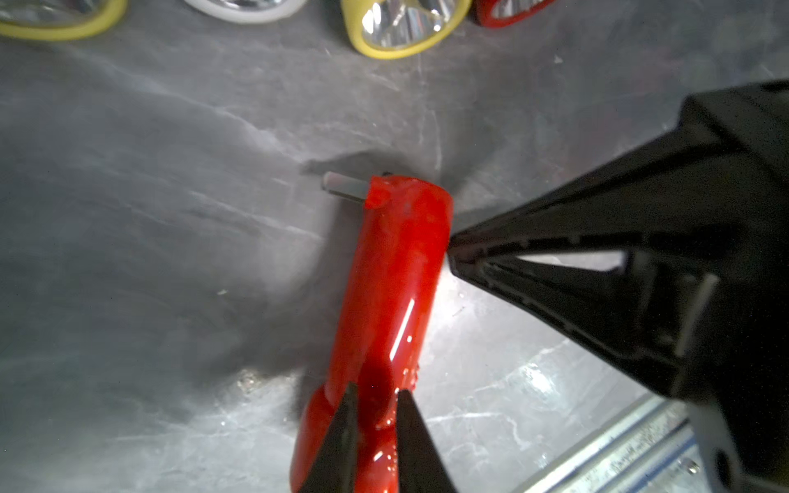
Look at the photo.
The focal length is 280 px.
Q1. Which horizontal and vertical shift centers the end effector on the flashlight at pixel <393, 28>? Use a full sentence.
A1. The end effector points straight at the flashlight at pixel <393, 28> after shifting 0.5 cm to the right and 11.3 cm up.

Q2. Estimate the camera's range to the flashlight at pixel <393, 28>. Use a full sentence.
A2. The depth of the flashlight at pixel <393, 28> is 11.4 cm.

